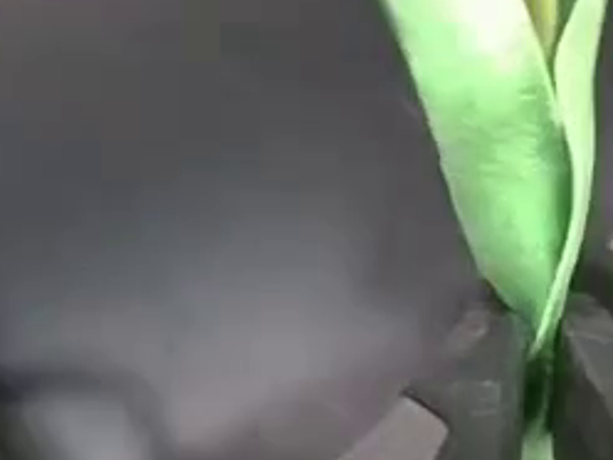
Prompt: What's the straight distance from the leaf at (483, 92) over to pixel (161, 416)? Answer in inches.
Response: 4.9

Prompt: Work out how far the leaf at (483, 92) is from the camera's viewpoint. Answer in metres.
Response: 0.096

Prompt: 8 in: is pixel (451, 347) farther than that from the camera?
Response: No

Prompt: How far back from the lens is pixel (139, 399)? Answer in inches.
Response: 7.6

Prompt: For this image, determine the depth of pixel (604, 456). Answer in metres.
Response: 0.069

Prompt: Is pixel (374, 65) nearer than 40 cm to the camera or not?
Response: Yes

